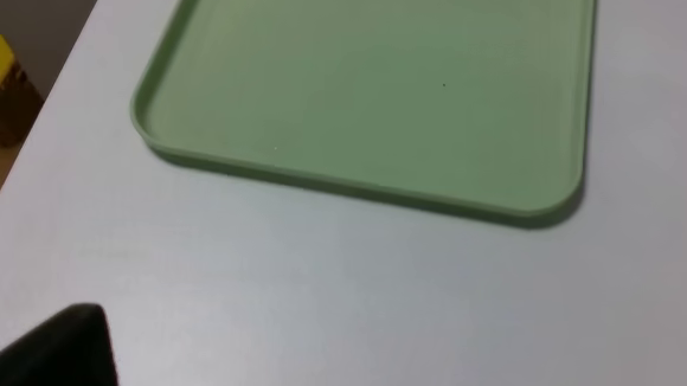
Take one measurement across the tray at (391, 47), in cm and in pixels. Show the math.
Physical size ≈ 25.6 cm
Edges: (171, 25), (590, 56)
Apparent size = √((590 - 171)² + (56 - 25)²) = 420 px
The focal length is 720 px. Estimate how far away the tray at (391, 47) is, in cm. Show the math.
Distance = focal length · physical size / apparent size = 720 · 25.6 / 420 = 43.9 cm
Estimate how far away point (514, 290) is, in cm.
35.7
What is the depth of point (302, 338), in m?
0.343
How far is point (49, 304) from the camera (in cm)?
35.1
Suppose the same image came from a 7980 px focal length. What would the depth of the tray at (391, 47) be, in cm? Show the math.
Distance = focal length · physical size / apparent size = 7980 · 25.6 / 420 = 486.4 cm
